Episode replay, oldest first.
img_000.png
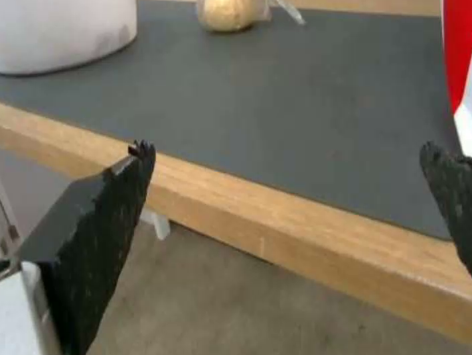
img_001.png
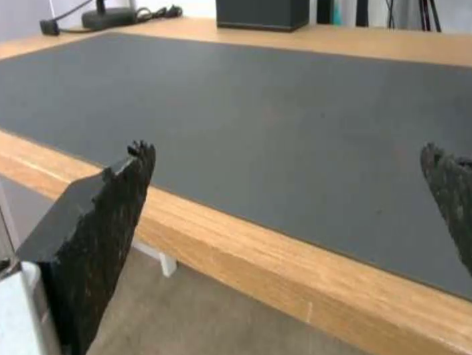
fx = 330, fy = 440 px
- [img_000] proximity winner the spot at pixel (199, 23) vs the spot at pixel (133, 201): spot at pixel (133, 201)
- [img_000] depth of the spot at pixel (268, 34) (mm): 487
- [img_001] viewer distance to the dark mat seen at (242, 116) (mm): 408
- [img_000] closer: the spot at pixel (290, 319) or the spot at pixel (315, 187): spot at pixel (315, 187)
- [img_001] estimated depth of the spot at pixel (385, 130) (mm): 353
